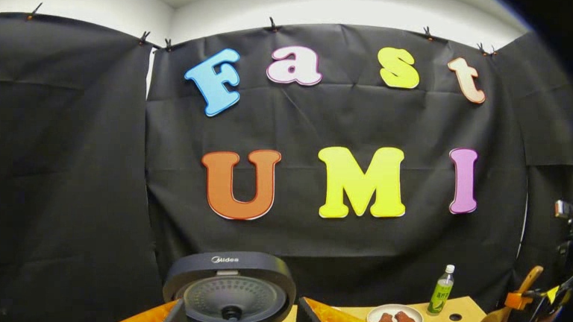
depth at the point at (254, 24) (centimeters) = 107.1
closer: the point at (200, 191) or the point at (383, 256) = point at (383, 256)
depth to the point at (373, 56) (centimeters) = 89.5
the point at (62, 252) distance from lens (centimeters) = 47.3
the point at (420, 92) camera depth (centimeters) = 84.3
